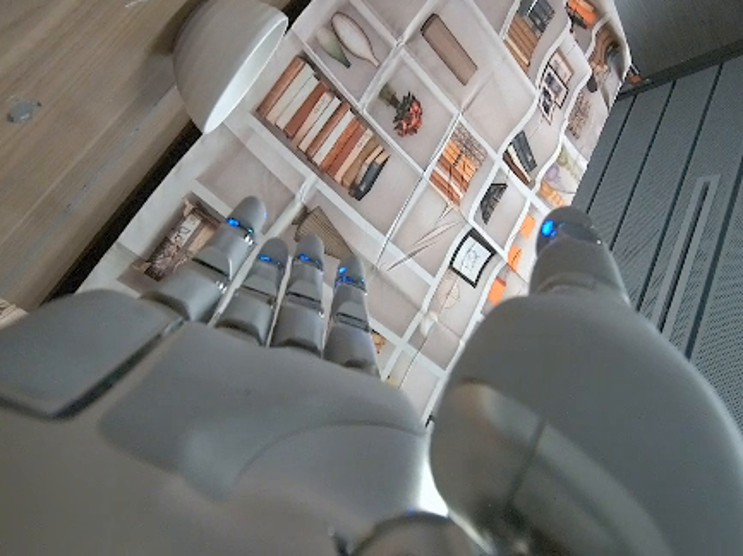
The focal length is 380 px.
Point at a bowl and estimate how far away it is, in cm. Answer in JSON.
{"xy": [227, 55], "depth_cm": 33.1}
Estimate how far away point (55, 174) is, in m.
0.321
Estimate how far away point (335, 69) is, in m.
0.766
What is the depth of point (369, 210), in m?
0.799
